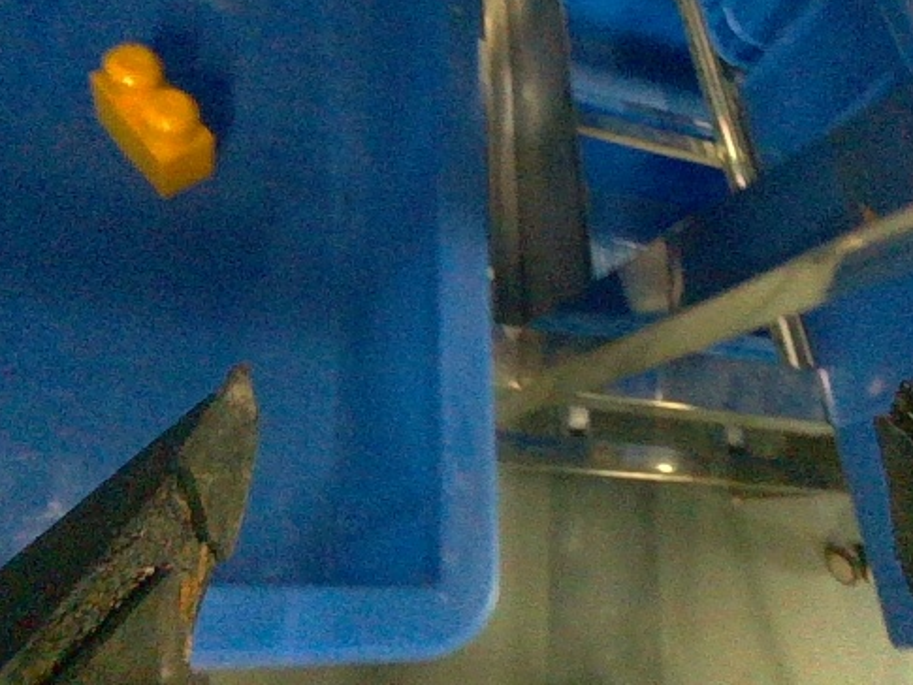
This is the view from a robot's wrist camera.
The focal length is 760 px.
So how far away from us is the yellow block at (147, 115) in this picture? Use meters. Answer: about 0.362 m
real length of the yellow block at (147, 115)? Use meters. Answer: about 0.074 m
